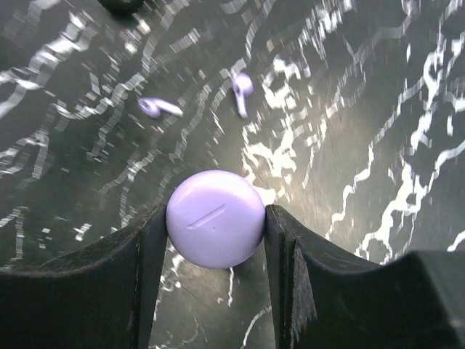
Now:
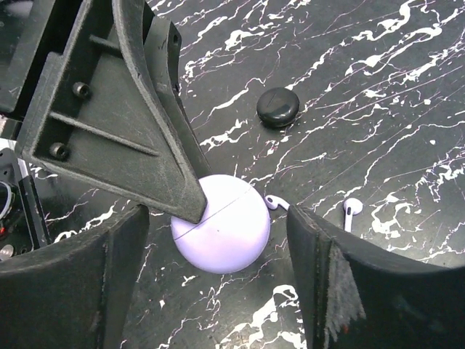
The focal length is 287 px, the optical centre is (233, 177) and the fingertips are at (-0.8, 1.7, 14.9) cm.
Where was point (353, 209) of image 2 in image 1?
[242, 88]
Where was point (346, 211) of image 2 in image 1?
[236, 92]
